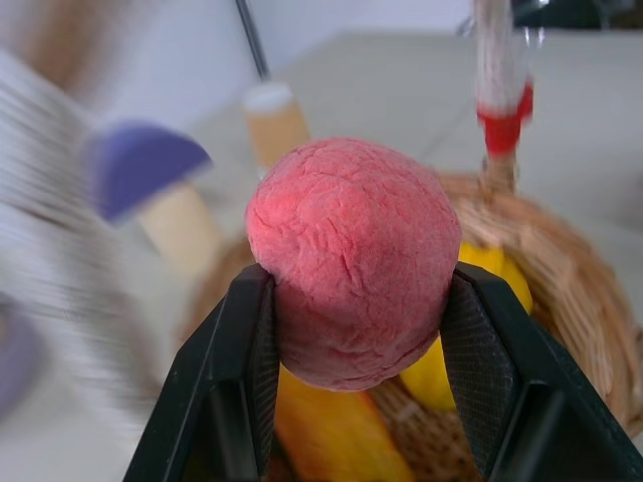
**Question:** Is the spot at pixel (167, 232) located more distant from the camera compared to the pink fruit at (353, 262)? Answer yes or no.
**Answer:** Yes.

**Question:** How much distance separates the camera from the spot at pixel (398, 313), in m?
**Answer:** 0.082 metres.

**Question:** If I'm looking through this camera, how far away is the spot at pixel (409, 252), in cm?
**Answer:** 8.1 centimetres.

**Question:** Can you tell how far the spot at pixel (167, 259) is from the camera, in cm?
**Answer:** 37.6 centimetres.

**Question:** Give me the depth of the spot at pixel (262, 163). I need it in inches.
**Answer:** 16.8 inches.

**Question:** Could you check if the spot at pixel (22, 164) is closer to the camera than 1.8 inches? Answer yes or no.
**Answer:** No.

